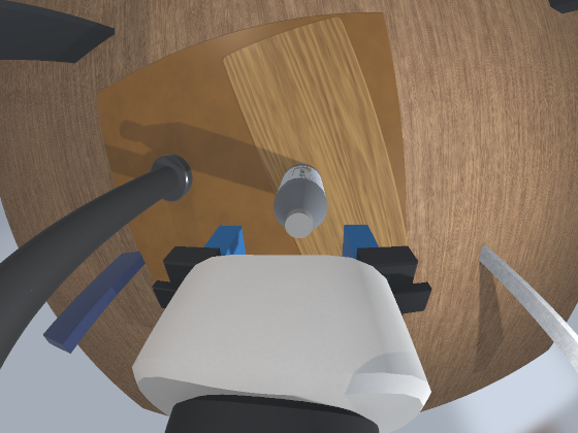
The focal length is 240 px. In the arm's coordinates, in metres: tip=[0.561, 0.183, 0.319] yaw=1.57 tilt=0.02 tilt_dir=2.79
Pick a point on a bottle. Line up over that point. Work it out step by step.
Bottle: at (300, 201)
Spot straight below the gripper: (302, 160)
Offset right in the picture ≈ 0.001 m
Offset up in the picture ≈ -0.022 m
Picture right, in the arm's axes = (cos(yaw), sin(yaw)) = (cos(1.57), sin(1.57)) = (0.001, 1.000)
Picture up, in the arm's axes = (-sin(yaw), cos(yaw)) = (-1.000, 0.001)
Move = offset right × picture right + offset up × picture up = 0.001 × (0.001, 1.000) + (-0.022) × (-1.000, 0.001) = (0.022, 0.001) m
Target = tip + move = (0.561, 0.183) + (0.022, 0.001) = (0.583, 0.184) m
Distance to move = √(0.022² + 0.001²) = 0.022 m
Already lined up (within 0.02 m)? 0.022 ≥ 0.02, so no
